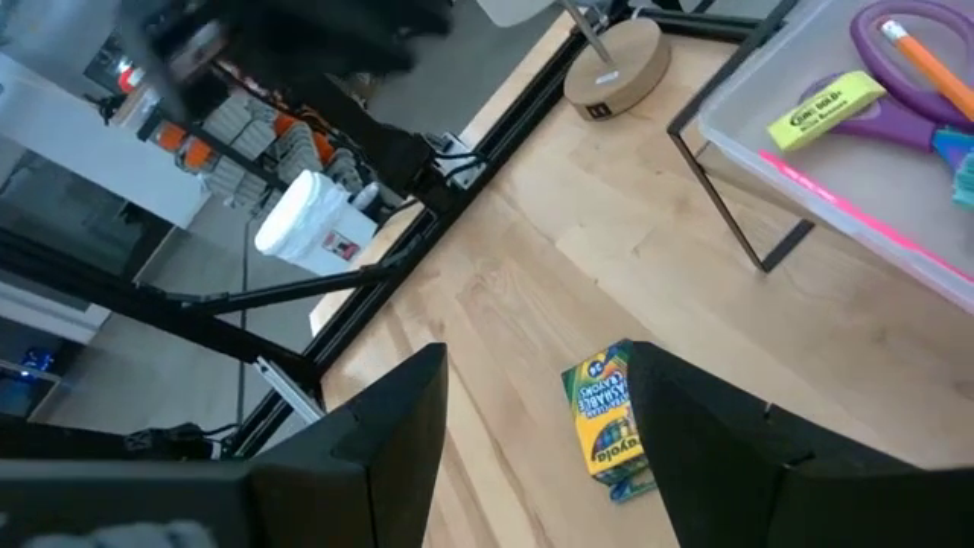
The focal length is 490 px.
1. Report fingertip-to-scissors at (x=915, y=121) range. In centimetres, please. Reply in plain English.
That's about 23.7 centimetres.
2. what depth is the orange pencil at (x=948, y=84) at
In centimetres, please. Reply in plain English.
Around 21.5 centimetres.
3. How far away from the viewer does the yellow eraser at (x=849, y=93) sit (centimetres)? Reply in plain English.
Its depth is about 24.5 centimetres.
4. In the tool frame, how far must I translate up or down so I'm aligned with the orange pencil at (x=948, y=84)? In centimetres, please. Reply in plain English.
Move 6.0 centimetres up.
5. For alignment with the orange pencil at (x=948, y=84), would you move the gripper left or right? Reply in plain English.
The orange pencil at (x=948, y=84)? right.
